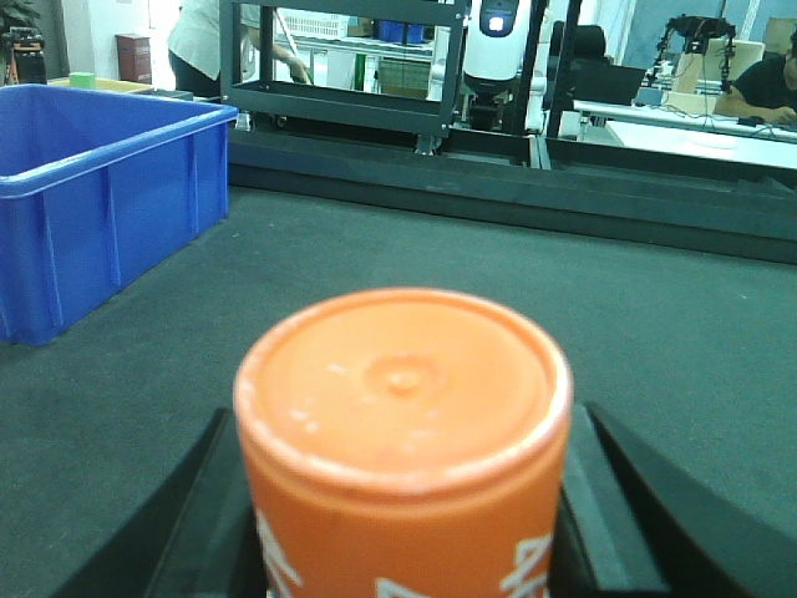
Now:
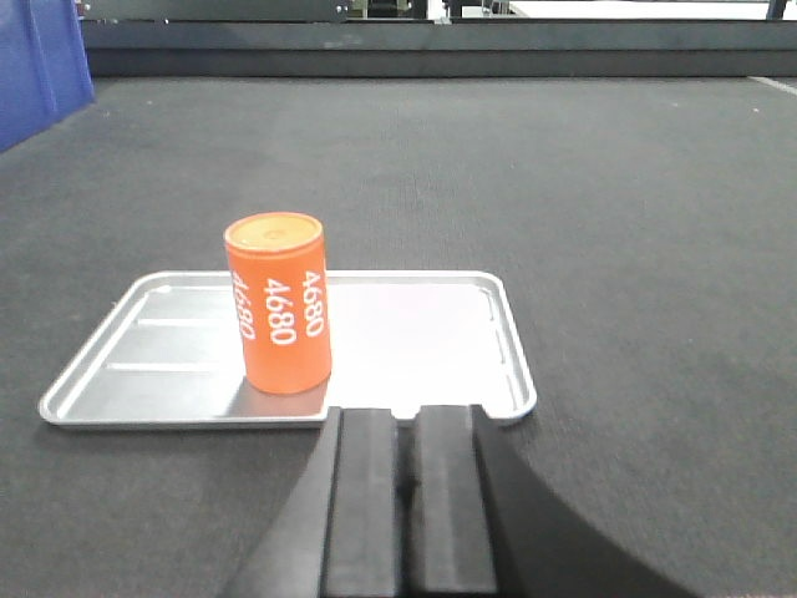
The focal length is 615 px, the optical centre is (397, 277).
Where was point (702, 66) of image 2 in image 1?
[780, 254]
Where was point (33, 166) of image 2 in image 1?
[175, 289]
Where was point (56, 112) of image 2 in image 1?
[197, 232]
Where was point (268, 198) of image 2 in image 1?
hidden
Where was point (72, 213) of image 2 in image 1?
[204, 350]
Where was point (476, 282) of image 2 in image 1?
hidden
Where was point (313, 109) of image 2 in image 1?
[408, 252]
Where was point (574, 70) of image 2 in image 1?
[653, 239]
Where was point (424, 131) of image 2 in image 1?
[502, 295]
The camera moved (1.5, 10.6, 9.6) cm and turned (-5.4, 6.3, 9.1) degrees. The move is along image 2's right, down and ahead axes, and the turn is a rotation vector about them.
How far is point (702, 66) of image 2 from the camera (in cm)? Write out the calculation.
Same point in image 1: (780, 254)
Lens distortion: small
Corrected for the turn = (780, 254) rotated by (5.4, -6.3, -9.1) degrees = (684, 146)
Shift in y = 146 − 66 = 80 px
Pixels from centre = 146 − 277 = -131 px
Depth = (focal length × move down − pixels from centre × move ahead) ÷ shift = (615 × 10.6 − (-131) × 9.6) ÷ 80 = (6519 − (-1257.6)) ÷ 80 = 7776.6 ÷ 80 = 97.2 cm
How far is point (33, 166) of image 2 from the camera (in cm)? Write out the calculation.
Same point in image 1: (175, 289)
Lens distortion: small
Corrected for the turn = (175, 289) rotated by (5.4, -6.3, -9.1) degrees = (96, 273)
Shift in y = 273 − 166 = 107 px
Pixels from centre = 273 − 277 = -4 px
Depth = (focal length × move down − pixels from centre × move ahead) ÷ shift = (615 × 10.6 − (-4) × 9.6) ÷ 107 = (6519 − (-38.4)) ÷ 107 = 6557.4 ÷ 107 = 61.3 cm
